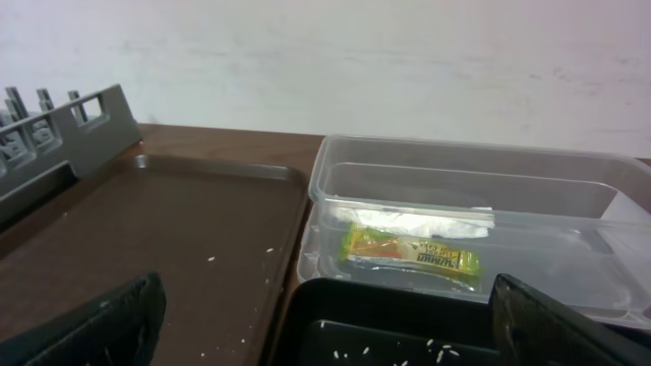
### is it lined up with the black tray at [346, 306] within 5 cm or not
no

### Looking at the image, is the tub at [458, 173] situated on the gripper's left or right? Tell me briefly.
Right, as far as I can tell.

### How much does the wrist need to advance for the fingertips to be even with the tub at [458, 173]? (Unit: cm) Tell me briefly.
Still 26.9 cm.

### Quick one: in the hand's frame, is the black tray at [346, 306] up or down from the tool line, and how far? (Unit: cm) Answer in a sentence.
Move 13.2 cm down.

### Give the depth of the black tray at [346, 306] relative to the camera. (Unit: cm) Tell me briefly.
Looks like 26.7 cm.

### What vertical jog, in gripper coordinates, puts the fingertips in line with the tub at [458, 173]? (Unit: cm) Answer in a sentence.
Shift 7.4 cm down.

